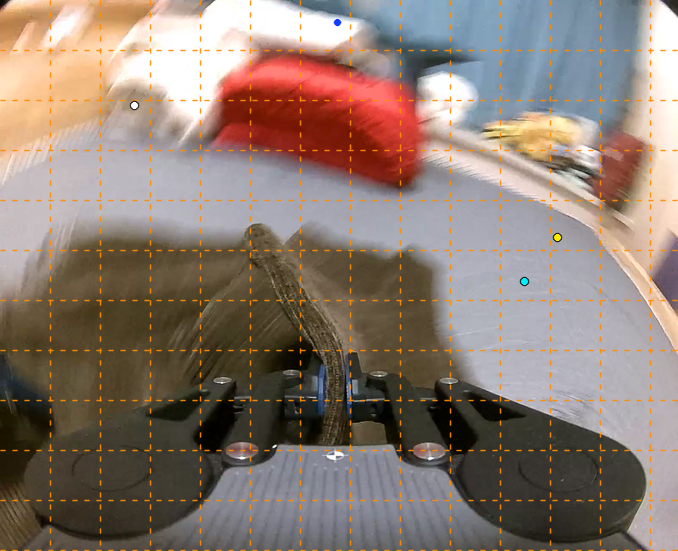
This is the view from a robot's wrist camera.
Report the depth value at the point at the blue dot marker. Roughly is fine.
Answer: 26 inches
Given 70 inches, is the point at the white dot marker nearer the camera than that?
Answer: yes
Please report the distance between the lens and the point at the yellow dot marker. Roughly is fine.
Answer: 31 inches
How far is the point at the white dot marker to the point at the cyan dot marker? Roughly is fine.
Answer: 48 inches
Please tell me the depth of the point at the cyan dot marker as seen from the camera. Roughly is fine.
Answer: 21 inches
